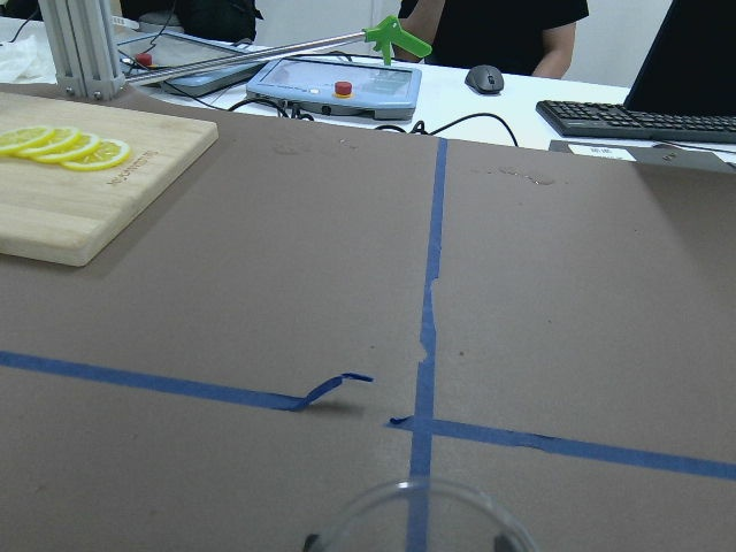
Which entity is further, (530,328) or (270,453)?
(530,328)

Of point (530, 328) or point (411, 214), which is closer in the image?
point (530, 328)

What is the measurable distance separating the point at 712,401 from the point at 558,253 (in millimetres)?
156

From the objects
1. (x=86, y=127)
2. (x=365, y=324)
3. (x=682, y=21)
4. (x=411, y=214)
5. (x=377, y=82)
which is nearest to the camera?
(x=365, y=324)

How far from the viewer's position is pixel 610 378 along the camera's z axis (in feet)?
1.045

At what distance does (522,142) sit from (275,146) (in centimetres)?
49.7

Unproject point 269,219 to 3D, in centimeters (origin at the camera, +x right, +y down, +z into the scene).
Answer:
(-8.1, -4.5, 43.3)

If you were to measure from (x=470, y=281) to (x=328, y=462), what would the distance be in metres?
0.181

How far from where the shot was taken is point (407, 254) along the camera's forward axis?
1.337 feet

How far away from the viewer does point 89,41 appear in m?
0.559

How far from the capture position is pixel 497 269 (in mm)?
401

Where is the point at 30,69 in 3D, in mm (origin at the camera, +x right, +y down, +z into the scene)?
(-600, -363, 938)

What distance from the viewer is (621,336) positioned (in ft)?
1.149

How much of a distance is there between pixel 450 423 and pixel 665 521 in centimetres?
10.8

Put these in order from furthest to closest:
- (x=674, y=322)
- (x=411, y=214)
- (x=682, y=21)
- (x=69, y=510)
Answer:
1. (x=682, y=21)
2. (x=411, y=214)
3. (x=674, y=322)
4. (x=69, y=510)

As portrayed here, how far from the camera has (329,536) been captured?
0.751 feet

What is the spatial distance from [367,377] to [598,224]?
283 mm

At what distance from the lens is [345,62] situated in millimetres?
1061

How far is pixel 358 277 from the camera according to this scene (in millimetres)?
380

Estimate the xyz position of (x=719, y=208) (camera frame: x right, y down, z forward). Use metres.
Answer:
(0.338, -0.063, 0.512)

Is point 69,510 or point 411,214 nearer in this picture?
point 69,510

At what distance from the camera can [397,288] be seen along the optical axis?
373 mm

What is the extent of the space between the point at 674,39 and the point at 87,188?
596 mm
